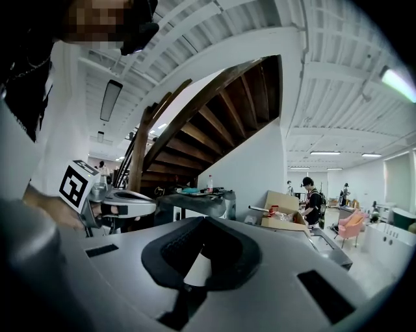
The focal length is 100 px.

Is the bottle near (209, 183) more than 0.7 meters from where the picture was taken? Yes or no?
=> yes
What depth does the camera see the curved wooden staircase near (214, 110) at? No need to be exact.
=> 1.11 meters
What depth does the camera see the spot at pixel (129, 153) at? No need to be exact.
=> 1.55 meters
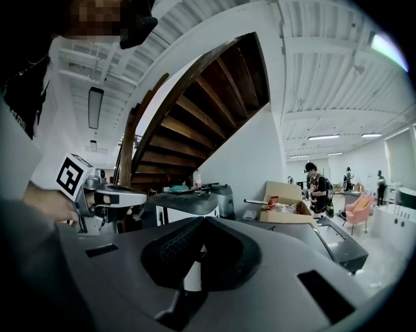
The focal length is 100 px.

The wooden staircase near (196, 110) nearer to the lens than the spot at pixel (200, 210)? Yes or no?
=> no
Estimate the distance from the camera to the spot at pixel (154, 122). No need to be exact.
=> 0.89 meters
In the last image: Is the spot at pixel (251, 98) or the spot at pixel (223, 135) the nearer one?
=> the spot at pixel (251, 98)
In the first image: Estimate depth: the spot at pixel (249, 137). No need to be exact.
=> 1.75 meters
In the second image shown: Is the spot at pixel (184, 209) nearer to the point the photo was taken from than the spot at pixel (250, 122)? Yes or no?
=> yes
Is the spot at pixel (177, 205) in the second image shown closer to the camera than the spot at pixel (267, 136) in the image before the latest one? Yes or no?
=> yes
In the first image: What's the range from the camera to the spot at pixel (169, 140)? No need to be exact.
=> 1.04 meters
